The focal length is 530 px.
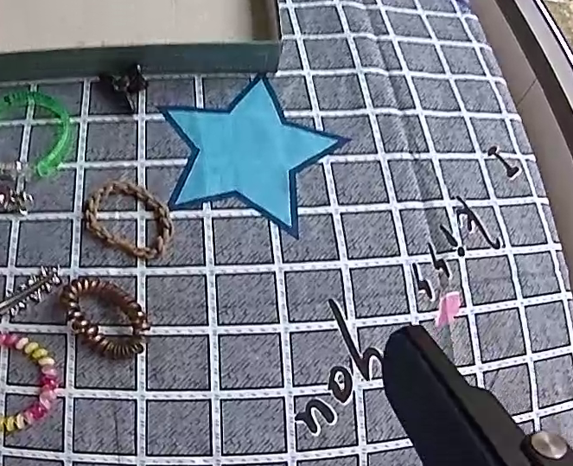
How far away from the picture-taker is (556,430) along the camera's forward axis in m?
0.32

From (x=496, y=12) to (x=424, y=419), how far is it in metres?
1.28

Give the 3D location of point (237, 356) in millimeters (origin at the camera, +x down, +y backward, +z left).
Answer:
(73, -309, 27)

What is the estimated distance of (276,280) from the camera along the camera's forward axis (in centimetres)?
33.1

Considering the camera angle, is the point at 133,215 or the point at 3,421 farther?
the point at 133,215

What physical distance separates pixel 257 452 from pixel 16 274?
0.608ft

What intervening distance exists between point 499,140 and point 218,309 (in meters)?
0.26

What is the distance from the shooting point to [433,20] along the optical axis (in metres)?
0.45

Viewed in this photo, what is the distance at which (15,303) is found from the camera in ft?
0.97

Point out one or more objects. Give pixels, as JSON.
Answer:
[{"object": "braided brown bracelet", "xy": [130, 217]}]

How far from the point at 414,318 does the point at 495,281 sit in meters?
0.07

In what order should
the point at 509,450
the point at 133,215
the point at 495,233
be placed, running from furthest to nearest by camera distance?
1. the point at 495,233
2. the point at 133,215
3. the point at 509,450

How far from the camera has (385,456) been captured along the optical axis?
29.9cm

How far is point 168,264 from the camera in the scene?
32.5 centimetres

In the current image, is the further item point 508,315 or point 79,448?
point 508,315

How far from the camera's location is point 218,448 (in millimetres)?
286

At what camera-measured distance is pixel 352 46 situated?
1.366 ft

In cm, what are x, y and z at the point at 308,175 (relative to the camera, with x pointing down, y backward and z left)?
(-3.9, -36.6, -1.6)
